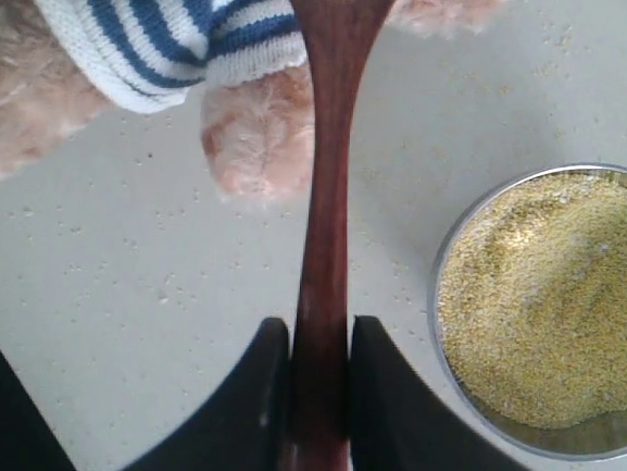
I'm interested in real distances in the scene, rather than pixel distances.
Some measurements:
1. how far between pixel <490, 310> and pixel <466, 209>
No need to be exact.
Approximately 67 mm
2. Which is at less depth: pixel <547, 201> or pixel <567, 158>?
Pixel <547, 201>
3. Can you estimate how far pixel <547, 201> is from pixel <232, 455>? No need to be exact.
Approximately 237 mm
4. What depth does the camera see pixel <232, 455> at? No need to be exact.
Approximately 69 mm
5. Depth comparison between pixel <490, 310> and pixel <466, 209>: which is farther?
Pixel <466, 209>
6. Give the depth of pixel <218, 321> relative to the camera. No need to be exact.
Approximately 324 mm
